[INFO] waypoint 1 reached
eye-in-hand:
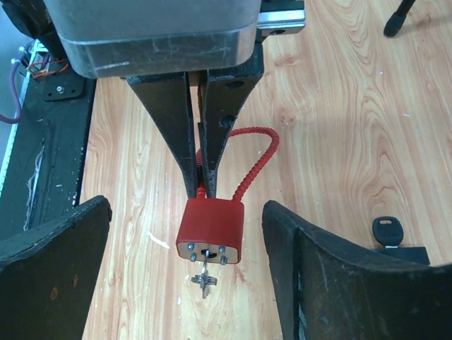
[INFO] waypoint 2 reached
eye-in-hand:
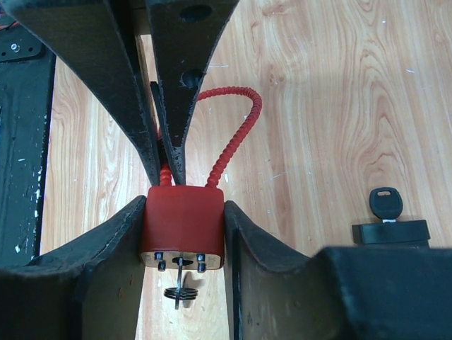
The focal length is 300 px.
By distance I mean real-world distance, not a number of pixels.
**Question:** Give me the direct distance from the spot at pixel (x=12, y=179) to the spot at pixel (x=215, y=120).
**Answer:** About 25.1cm.

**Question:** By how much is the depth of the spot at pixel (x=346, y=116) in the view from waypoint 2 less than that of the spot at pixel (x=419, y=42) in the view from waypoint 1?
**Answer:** 8.3cm.

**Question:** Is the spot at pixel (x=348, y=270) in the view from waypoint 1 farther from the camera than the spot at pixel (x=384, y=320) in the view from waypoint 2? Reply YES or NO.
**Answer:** YES.

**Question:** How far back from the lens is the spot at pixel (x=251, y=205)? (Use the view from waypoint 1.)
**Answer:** About 35.5cm.

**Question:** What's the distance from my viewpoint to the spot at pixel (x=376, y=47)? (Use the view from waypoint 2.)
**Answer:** About 34.0cm.

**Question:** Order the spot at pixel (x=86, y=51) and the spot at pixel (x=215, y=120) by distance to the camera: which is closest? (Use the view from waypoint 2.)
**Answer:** The spot at pixel (x=86, y=51).

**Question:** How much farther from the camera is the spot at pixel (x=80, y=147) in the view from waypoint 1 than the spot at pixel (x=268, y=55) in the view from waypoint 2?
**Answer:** 6.2cm.

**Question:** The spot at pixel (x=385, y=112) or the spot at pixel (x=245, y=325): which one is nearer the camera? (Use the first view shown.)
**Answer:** The spot at pixel (x=245, y=325).

